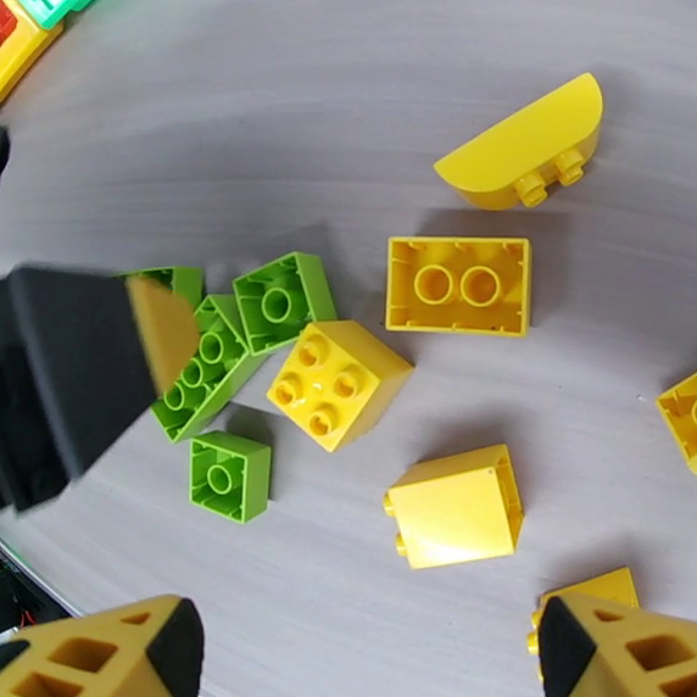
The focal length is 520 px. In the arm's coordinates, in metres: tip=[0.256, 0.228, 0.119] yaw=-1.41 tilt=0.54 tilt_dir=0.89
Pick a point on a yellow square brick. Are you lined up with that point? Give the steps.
Yellow square brick: at (335, 382)
Going straight down, the gripper lands at: (478, 504)
Gap right in the picture ~ -0.045 m
Gap up in the picture ~ 0.040 m
Picture right, in the arm's axes = (cos(yaw), sin(yaw)) = (cos(-1.41), sin(-1.41)) = (0.160, -0.987)
Picture up, in the arm's axes = (-sin(yaw), cos(yaw)) = (0.987, 0.160)
Move = gap right * picture right + gap up * picture up = -0.045 * (0.160, -0.987) + 0.040 * (0.987, 0.160) = (0.032, 0.051) m
Target = tip + move = (0.256, 0.228) + (0.032, 0.051) = (0.288, 0.279) m
Distance to move = sqrt(0.032**2 + 0.051**2) = 0.060 m
Lined up (within 0.02 m)? 0.060 >= 0.02, so no
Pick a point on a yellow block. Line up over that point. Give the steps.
Yellow block: at (457, 506)
Going straight down, the gripper lands at: (478, 504)
Gap right in the picture ~ -0.007 m
Gap up in the picture ~ -0.001 m
Picture right, in the arm's axes = (cos(yaw), sin(yaw)) = (cos(-1.41), sin(-1.41)) = (0.160, -0.987)
Picture up, in the arm's axes = (-sin(yaw), cos(yaw)) = (0.987, 0.160)
Move = gap right * picture right + gap up * picture up = -0.007 * (0.160, -0.987) + (-0.001) * (0.987, 0.160) = (-0.002, 0.007) m
Target = tip + move = (0.256, 0.228) + (-0.002, 0.007) = (0.254, 0.235) m
Distance to move = sqrt((-0.002)**2 + 0.007**2) = 0.007 m
Lined up before the move (within 0.02 m)? 0.007 < 0.02, so yes
